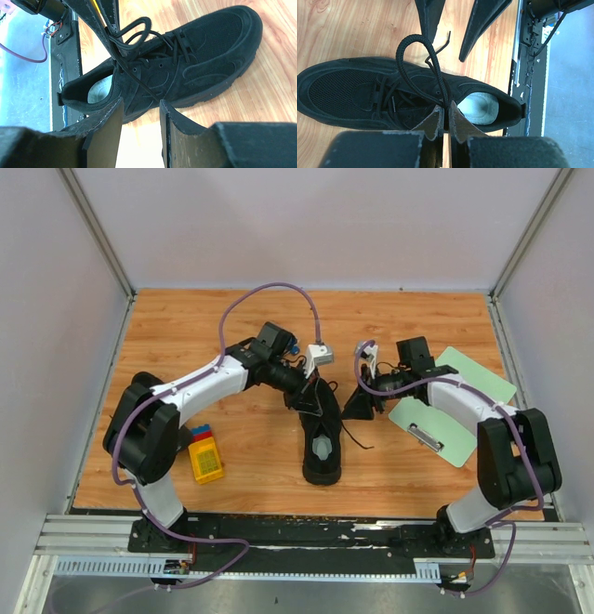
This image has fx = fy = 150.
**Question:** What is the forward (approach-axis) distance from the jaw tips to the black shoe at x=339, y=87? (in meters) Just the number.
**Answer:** 0.015

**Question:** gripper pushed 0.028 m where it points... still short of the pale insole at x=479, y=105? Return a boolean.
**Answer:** true

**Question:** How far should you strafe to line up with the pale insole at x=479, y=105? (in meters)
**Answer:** 0.051 right

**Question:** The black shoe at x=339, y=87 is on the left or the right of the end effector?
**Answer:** left

